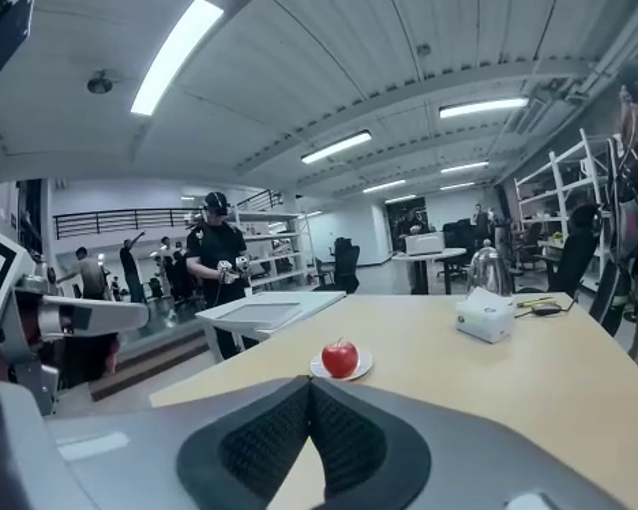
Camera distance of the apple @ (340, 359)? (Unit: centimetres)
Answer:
38.2
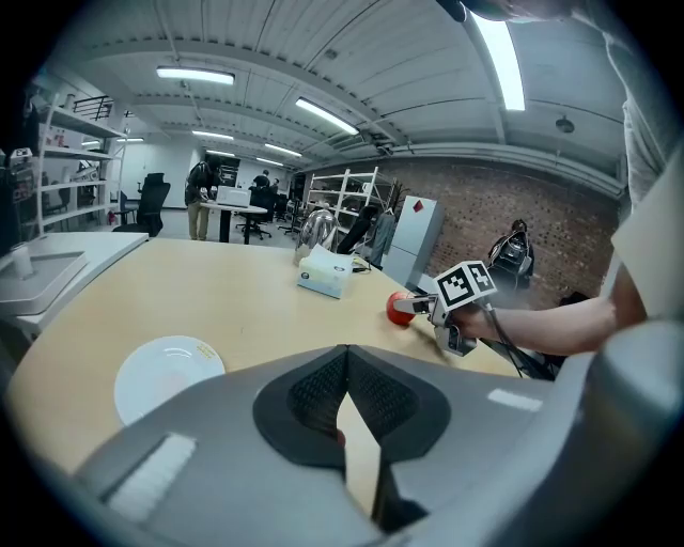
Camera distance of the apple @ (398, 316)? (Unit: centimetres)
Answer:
37.0
